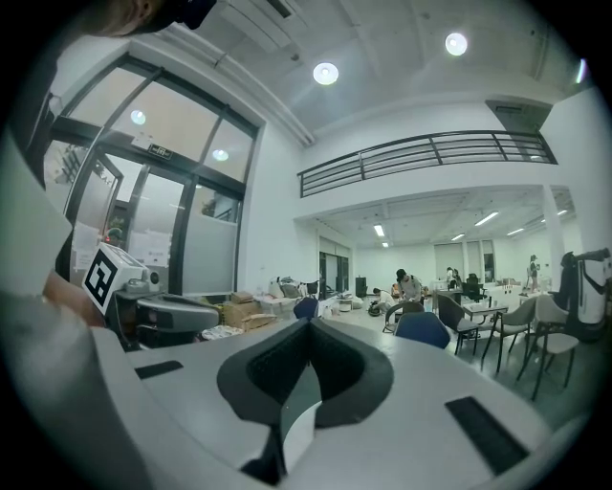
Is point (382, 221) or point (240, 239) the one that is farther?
point (382, 221)

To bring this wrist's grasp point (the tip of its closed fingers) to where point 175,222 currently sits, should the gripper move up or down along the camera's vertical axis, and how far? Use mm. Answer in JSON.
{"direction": "up", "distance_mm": 421}

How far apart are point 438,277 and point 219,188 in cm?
983.3

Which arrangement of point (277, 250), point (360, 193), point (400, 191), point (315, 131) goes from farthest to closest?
1. point (315, 131)
2. point (277, 250)
3. point (360, 193)
4. point (400, 191)

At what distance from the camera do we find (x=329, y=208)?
10.636 ft

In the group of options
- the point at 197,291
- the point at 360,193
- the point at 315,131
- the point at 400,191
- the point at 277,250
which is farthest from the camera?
the point at 315,131

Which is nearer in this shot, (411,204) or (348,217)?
(411,204)

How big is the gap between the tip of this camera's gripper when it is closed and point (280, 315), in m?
3.137

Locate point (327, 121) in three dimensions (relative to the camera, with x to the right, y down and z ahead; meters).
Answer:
(0.607, -3.767, 3.610)

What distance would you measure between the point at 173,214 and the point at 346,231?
546.2 centimetres

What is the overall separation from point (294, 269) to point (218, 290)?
1.862m

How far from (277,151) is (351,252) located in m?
6.238

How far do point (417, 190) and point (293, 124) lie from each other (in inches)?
152.84

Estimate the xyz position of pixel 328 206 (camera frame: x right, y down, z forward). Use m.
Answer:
(0.483, -0.889, 3.267)

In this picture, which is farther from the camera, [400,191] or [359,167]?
[359,167]

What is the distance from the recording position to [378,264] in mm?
7915

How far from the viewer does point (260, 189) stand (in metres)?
2.975

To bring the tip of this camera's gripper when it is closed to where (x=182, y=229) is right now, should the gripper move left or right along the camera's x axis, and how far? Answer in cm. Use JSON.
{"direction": "left", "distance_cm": 206.6}

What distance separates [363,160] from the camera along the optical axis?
3.145 metres

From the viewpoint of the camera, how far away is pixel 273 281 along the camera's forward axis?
8.350 feet

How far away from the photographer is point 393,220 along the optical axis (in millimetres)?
4101

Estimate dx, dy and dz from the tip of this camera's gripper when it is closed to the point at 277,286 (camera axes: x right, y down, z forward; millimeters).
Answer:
(-525, 698, 2401)

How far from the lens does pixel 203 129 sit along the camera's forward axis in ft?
7.328

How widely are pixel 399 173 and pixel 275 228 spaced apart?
291.9 centimetres

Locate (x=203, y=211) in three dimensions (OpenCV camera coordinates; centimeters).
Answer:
(-193.6, -62.5, 231.7)

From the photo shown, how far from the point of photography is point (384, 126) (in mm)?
2972

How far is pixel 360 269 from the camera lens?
8.403 meters
